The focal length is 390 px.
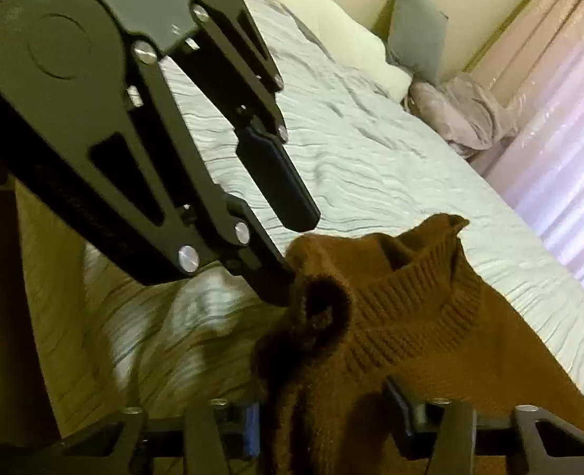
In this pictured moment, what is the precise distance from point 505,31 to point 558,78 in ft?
1.517

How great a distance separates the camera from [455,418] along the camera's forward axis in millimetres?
80

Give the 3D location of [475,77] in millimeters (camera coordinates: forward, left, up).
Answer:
(2010, -1040, 978)

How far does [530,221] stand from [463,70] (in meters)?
0.991

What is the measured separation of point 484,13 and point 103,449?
2446 mm

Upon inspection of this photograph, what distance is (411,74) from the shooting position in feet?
5.625

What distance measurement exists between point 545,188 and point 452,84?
0.764m

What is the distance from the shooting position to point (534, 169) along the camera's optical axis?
1757mm

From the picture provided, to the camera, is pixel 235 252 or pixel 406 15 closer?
pixel 235 252

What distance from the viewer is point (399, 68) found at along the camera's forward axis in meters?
1.624

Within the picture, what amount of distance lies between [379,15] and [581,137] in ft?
3.865

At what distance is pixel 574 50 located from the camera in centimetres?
159.4

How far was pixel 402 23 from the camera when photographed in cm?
153.4

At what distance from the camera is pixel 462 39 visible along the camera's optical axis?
6.110ft

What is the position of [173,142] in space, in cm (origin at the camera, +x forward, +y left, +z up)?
(9.5, 3.0, 2.5)

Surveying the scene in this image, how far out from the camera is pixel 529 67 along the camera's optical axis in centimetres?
178.2

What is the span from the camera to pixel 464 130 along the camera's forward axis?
1771mm

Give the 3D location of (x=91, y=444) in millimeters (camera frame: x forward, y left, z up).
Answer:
(71, 46, -43)

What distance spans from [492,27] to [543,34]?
1.003 feet
